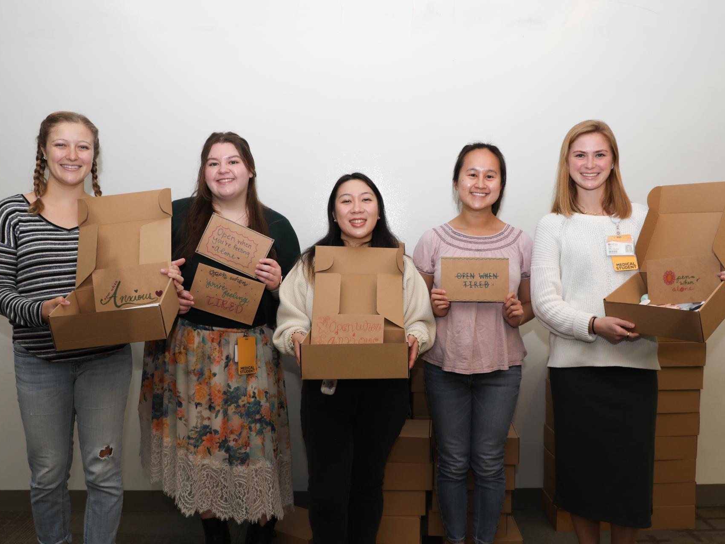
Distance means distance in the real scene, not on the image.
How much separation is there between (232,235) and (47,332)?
0.67 meters

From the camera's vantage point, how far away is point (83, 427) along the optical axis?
1744 mm

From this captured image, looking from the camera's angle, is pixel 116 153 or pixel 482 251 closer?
pixel 482 251

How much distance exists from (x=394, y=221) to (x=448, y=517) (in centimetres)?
141

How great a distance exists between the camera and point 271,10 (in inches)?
99.9

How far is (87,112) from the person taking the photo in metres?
2.59

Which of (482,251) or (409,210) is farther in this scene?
(409,210)

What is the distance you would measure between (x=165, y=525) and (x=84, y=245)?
1.57 metres

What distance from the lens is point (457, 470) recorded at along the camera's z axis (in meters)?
1.94

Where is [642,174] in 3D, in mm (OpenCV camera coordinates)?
(1455, -503, 2631)

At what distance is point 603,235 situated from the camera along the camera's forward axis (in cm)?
178

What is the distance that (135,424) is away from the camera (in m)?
2.74

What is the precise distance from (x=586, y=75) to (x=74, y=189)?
7.84 feet

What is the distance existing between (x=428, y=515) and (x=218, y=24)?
253 cm

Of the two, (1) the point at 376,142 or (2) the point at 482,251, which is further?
(1) the point at 376,142

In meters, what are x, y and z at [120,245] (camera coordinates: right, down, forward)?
(-0.81, -0.09, 1.72)

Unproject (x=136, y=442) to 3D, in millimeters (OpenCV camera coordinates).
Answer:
(-1199, 907, 2726)

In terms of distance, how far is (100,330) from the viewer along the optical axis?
157 centimetres

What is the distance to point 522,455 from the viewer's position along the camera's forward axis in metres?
2.70

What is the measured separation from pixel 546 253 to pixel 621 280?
0.26 metres

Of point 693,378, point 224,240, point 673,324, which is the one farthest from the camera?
point 693,378

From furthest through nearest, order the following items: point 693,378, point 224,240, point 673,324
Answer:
point 693,378, point 224,240, point 673,324

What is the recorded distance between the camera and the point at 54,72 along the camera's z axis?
2.57 meters
